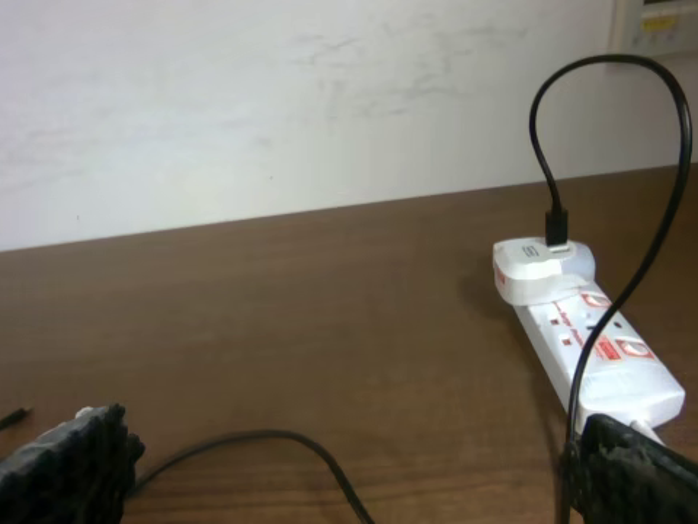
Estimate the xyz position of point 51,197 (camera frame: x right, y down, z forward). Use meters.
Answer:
(-0.382, -0.083, 0.609)

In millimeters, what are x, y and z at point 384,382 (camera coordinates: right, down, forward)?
(26, 86, 340)

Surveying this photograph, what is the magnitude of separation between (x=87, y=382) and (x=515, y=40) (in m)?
0.547

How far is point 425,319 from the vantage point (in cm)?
39.8

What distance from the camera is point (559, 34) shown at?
522mm

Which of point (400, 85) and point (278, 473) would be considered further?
point (400, 85)

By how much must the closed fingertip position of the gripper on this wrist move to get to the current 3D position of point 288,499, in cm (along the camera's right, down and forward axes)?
(-3.6, 10.2, 17.5)

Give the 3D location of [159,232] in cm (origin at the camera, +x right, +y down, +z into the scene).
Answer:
(-25.3, -4.0, 63.3)

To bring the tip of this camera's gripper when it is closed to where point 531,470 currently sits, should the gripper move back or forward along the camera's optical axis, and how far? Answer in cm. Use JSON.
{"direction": "forward", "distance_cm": 17.0}

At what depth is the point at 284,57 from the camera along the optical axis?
0.530 m

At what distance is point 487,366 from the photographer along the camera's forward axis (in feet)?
1.118

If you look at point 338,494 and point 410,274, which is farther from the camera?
point 410,274

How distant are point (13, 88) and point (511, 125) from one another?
0.586 m

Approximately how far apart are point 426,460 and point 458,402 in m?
0.050

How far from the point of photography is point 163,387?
0.367 metres

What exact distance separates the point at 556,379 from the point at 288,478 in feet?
0.598

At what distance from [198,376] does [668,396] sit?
32.1cm

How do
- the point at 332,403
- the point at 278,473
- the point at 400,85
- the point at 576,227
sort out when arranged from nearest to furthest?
the point at 278,473, the point at 332,403, the point at 576,227, the point at 400,85

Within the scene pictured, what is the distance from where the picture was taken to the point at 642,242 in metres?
0.455

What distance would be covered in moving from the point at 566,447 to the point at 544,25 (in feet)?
1.489

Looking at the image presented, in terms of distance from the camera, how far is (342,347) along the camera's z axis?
0.380 metres

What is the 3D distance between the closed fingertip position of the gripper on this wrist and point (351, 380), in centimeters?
25.6

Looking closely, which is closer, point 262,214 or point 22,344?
point 22,344

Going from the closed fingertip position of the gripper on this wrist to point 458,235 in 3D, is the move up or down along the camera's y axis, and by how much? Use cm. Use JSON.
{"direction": "up", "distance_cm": 6.4}

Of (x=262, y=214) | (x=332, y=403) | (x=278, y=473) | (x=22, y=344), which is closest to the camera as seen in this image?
(x=278, y=473)

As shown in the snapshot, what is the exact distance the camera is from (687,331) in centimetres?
34.2

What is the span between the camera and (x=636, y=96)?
55.7cm
